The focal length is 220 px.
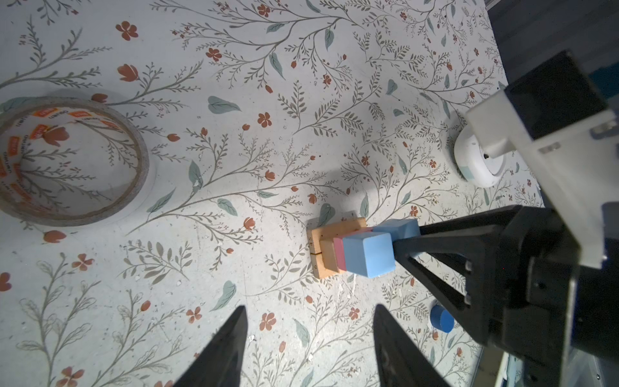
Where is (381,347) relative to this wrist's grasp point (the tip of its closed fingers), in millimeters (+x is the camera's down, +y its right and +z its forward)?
(4, 28, -10)

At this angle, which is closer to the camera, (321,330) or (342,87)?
(321,330)

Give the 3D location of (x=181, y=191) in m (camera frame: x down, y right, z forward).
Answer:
(-0.002, -0.120, 0.204)

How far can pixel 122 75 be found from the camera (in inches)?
7.75

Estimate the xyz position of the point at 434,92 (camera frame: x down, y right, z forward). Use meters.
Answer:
(-0.168, 0.222, 0.387)

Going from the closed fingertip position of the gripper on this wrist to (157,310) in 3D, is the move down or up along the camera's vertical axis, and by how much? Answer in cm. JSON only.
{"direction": "down", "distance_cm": 4.1}

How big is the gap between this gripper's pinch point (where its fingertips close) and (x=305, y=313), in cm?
15.9

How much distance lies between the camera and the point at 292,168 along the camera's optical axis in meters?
0.254

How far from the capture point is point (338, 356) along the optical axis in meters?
0.245

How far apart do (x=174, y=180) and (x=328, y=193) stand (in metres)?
0.164

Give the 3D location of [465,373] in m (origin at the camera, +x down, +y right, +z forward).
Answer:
(0.250, 0.232, 0.322)

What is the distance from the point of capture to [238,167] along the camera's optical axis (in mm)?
228

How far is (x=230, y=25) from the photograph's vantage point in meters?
0.247

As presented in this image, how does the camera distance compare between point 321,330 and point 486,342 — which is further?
point 321,330

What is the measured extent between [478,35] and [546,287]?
0.596 m

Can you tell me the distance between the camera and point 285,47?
0.894 feet

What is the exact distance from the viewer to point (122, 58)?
19.9 centimetres

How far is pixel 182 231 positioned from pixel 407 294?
28.6 centimetres

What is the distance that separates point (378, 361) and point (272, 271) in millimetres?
157

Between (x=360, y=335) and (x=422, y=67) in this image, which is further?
(x=422, y=67)

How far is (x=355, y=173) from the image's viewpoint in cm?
29.0

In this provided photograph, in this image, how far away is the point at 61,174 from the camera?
0.561 feet

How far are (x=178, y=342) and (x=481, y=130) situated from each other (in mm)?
270

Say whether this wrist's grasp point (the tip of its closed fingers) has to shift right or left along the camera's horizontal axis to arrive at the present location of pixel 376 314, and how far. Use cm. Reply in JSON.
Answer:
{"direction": "right", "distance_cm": 2.8}

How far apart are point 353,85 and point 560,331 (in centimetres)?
29.8

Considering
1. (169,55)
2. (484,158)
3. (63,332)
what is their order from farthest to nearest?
(484,158) → (169,55) → (63,332)

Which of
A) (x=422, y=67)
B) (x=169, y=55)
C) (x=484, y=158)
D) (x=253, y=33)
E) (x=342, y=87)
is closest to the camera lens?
(x=169, y=55)
